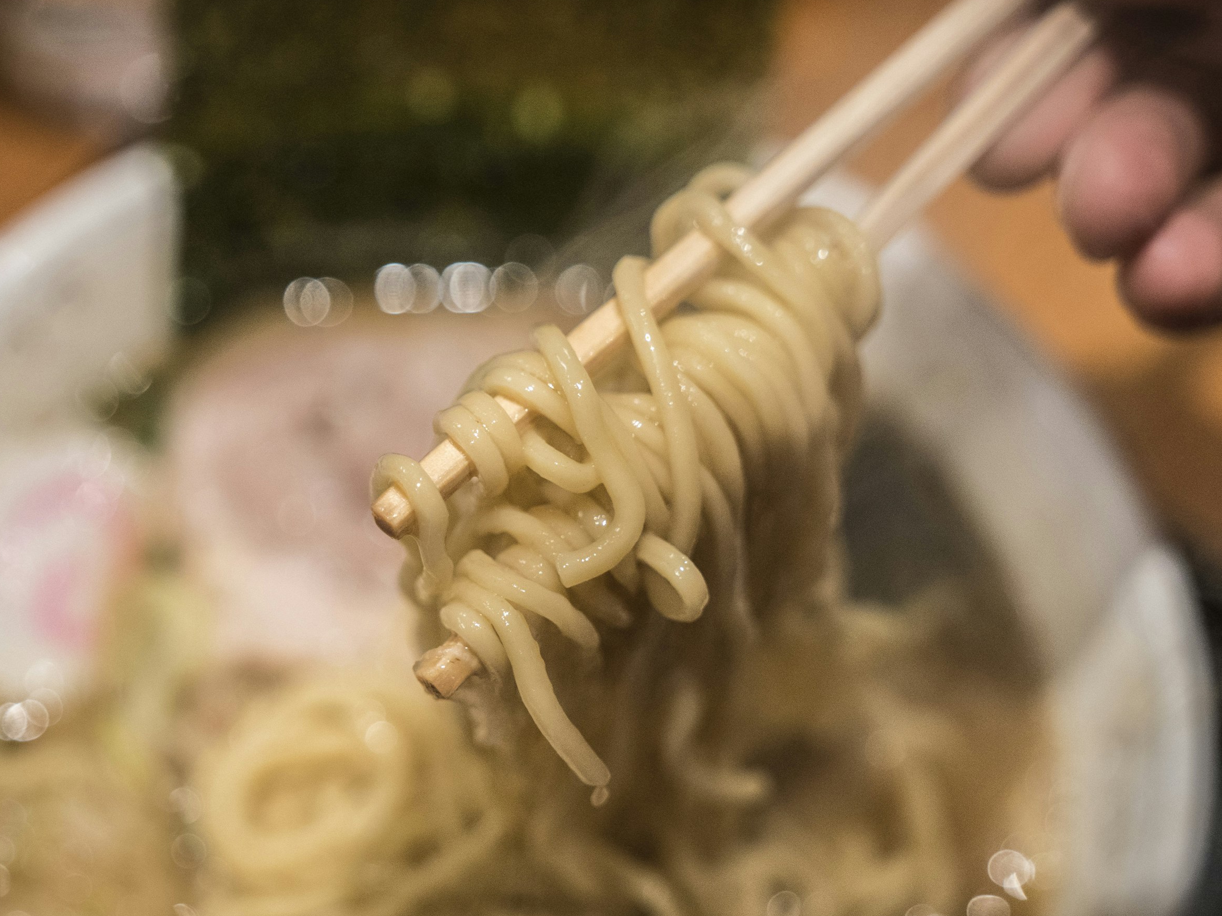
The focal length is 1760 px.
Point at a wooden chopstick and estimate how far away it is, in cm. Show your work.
Position in the image: (876, 220)
Edges: (413, 671), (1075, 3)
Apparent span = √((1075 - 413)² + (671 - 3)²) = 940 px
True span ≈ 10.6 cm
Distance = focal length × true span / apparent span = 1760 × 10.6 / 940 = 19.8 cm
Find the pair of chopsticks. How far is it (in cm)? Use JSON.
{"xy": [810, 170], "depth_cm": 18.7}
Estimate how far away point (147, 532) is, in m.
0.292
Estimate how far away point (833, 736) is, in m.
0.258
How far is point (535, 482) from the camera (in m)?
0.179
